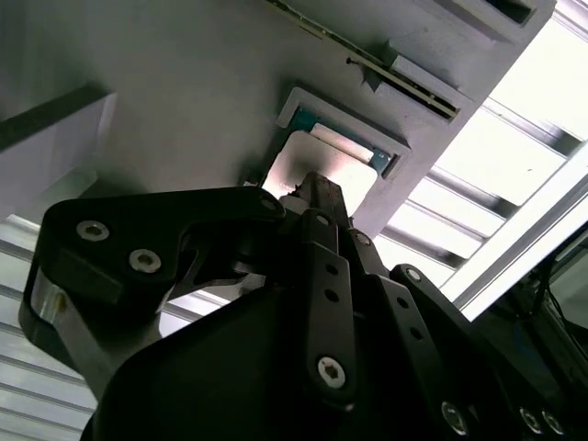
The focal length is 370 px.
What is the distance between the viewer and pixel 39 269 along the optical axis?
2.91 inches

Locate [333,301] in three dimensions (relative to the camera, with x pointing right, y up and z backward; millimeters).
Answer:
(10, -20, -86)

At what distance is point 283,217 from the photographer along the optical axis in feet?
0.39

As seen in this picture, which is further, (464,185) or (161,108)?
(464,185)

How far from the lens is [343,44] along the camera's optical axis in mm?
130

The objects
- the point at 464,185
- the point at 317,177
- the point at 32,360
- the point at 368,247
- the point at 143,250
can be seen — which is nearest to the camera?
the point at 143,250

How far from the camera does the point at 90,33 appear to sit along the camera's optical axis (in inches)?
5.76

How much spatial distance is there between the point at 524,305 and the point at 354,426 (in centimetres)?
108.0

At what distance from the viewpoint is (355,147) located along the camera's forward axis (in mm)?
154

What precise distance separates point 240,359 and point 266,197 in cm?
6.4

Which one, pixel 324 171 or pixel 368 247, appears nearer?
pixel 368 247

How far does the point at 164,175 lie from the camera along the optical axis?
0.18 m

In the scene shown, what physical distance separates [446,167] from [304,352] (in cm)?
14.1

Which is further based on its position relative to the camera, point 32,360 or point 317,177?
point 32,360

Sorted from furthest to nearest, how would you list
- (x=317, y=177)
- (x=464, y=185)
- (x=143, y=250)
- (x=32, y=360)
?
(x=32, y=360) → (x=464, y=185) → (x=317, y=177) → (x=143, y=250)

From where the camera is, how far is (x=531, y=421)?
0.257 ft

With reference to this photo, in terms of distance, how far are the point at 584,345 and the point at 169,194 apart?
1.65 m

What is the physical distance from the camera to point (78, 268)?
0.07 m

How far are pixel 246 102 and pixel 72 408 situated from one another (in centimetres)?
31.4

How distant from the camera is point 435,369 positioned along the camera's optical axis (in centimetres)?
7.7

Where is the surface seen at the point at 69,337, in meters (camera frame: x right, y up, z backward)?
(-0.046, -0.024, -0.073)

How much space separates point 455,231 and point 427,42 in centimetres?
10.2

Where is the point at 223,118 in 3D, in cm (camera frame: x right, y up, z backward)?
(-3.1, 4.5, -16.3)
